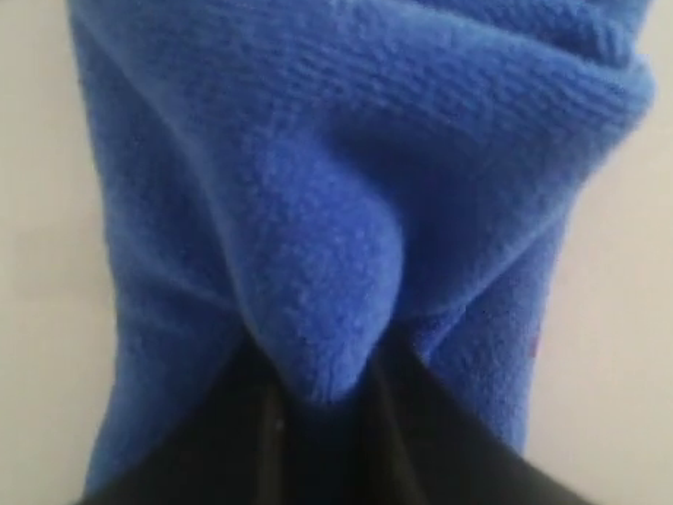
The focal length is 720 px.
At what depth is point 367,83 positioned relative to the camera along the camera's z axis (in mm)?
91

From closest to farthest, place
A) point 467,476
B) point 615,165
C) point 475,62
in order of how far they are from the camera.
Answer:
point 467,476, point 475,62, point 615,165

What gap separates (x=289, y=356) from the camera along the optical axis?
96mm

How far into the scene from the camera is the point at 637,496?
15.7cm

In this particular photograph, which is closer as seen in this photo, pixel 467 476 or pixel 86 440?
pixel 467 476

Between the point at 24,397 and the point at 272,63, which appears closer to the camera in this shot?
the point at 272,63

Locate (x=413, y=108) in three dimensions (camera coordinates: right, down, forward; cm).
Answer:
(1.0, -1.9, 9.3)

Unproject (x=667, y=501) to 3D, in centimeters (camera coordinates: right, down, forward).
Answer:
(7.0, 5.3, 15.7)

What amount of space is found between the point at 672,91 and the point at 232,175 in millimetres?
90

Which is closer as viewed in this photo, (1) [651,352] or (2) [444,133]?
(2) [444,133]

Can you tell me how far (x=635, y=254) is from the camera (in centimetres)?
14.4

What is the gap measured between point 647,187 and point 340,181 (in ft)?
0.245

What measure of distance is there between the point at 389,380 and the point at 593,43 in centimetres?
5.5

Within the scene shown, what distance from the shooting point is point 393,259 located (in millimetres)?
100

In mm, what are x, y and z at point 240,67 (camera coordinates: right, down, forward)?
(-12, -24, 91)

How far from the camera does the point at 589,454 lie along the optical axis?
15.4 cm

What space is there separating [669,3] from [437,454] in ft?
0.331

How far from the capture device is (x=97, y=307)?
139 mm

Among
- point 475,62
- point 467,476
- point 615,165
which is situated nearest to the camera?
point 467,476

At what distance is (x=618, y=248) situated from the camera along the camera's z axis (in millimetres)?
144

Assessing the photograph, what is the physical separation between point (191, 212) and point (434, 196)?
37 millimetres

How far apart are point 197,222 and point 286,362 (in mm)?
27

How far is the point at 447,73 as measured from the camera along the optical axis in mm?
92
